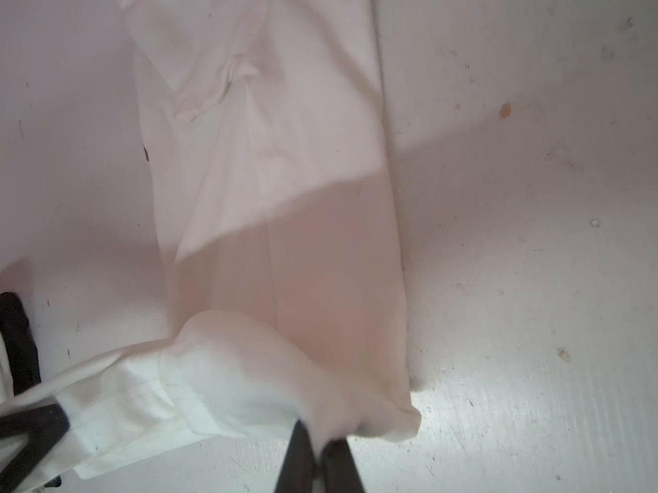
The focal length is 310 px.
the spot at pixel (x=409, y=252) camera depth	21.4 cm
est. distance the spot at pixel (x=537, y=73) to the spot at pixel (x=132, y=291)	36.5 cm
the spot at pixel (x=8, y=146) camera distance	38.2 cm
real distance the spot at pixel (x=176, y=106) to the spot at pixel (x=409, y=252)	23.5 cm
estimated depth of the spot at pixel (x=106, y=20)	31.7 cm
less depth (the spot at pixel (x=176, y=106) vs the spot at pixel (x=266, y=62))	the spot at pixel (x=266, y=62)
deeper of the spot at pixel (x=132, y=291) and the spot at pixel (x=537, y=73)	the spot at pixel (x=132, y=291)
